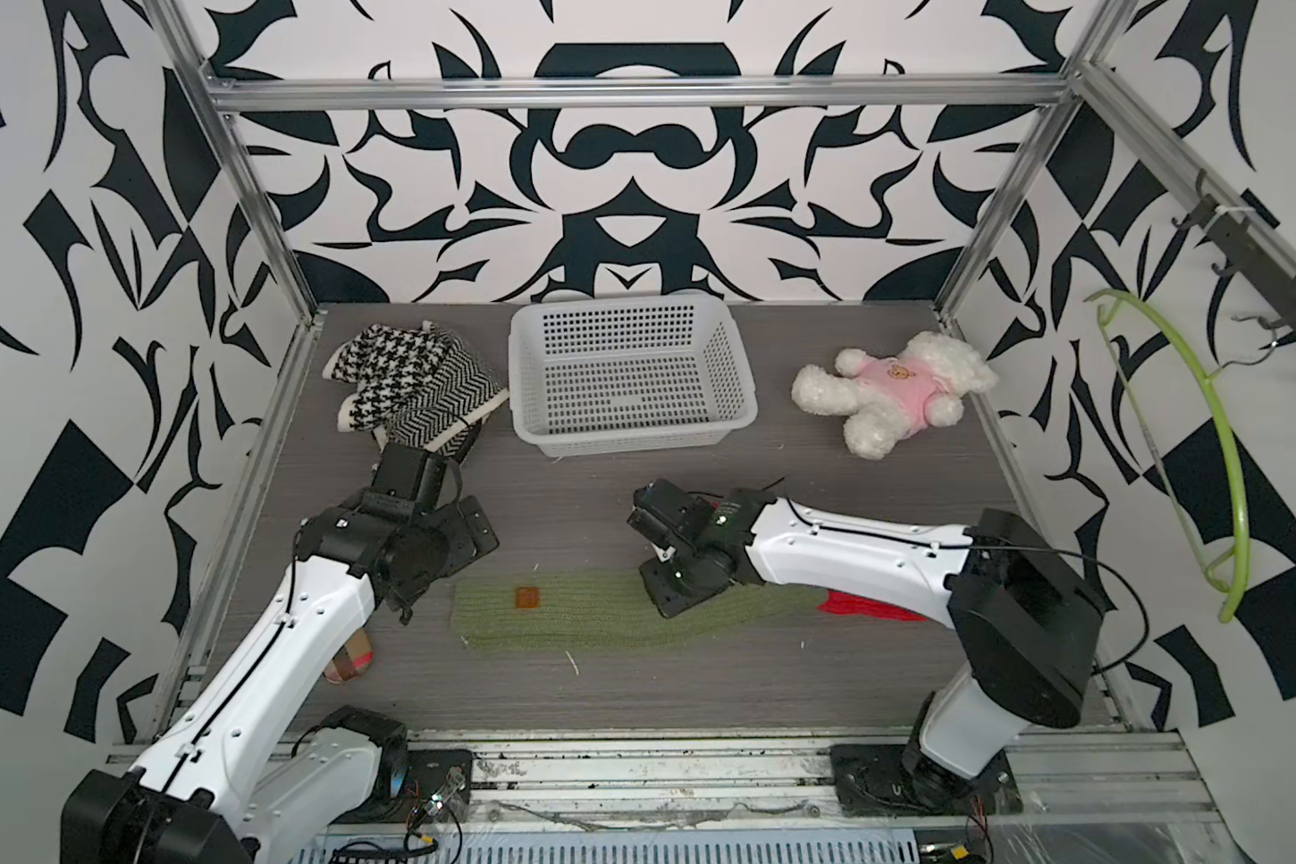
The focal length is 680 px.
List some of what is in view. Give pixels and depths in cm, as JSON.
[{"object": "white plastic basket", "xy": [585, 381], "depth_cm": 111.3}]
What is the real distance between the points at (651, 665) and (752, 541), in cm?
33.6
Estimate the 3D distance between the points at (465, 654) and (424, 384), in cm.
36.6
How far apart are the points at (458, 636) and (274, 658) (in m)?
0.41
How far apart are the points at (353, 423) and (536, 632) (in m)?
0.38
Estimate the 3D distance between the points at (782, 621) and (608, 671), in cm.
23.1
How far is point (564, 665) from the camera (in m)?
0.84
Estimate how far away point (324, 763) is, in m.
0.58
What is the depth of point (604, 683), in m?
0.82
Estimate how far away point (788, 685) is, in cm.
82.1
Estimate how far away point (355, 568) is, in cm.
53.5
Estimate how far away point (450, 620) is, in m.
0.86
